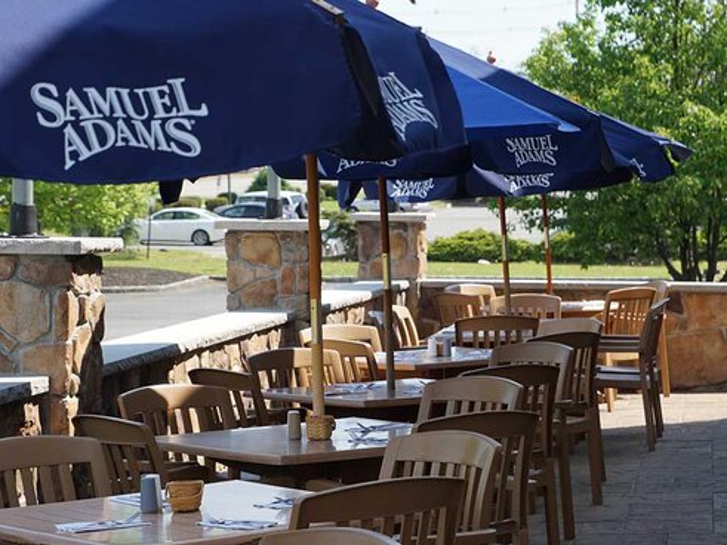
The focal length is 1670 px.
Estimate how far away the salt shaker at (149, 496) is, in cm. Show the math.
Edge pixels: (151, 473), (151, 514)
Real size ~ 12.1 cm
Size in the image = 514 - 473 = 41 px
Distance from the camera = focal length * real size / size in the image = 1670 * 12.1 / 41 = 492.9 cm
